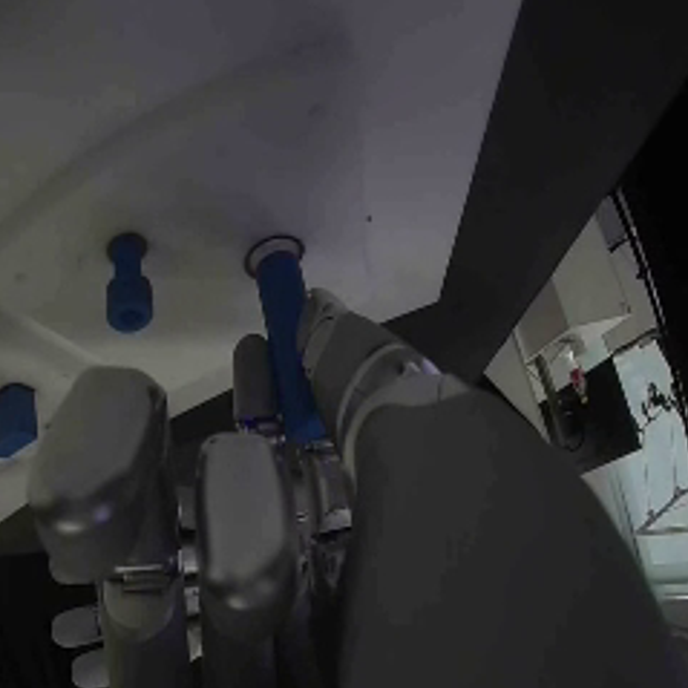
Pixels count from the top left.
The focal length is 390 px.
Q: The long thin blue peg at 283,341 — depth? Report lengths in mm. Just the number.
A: 127
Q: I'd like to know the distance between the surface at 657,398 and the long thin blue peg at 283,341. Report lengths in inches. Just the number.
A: 143.0
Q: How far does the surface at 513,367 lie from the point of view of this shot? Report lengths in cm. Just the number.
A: 151.4
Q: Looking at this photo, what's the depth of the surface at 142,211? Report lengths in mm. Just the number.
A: 101
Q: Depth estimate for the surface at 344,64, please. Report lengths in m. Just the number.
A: 0.092
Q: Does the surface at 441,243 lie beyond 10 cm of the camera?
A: yes
